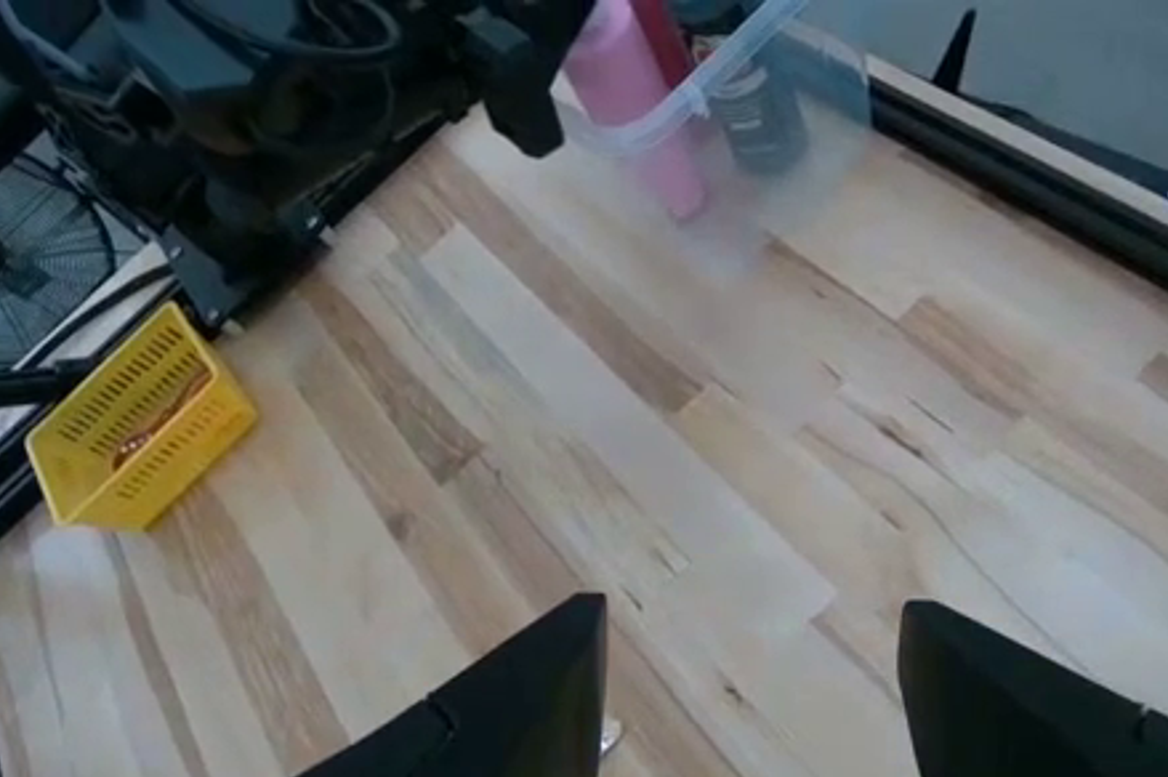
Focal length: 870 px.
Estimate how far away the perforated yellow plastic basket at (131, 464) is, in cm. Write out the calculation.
Actual size ≈ 16.6 cm
Opposite edges: (53, 516), (213, 356)
Size in pixels = √((213 − 53)² + (516 − 356)²) = 226 px
Distance from the camera = focal length × actual size ÷ size in pixels = 870 × 16.6 ÷ 226 = 63.9 cm
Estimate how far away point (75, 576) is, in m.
0.649
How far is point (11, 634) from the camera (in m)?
0.647
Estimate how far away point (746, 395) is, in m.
0.505
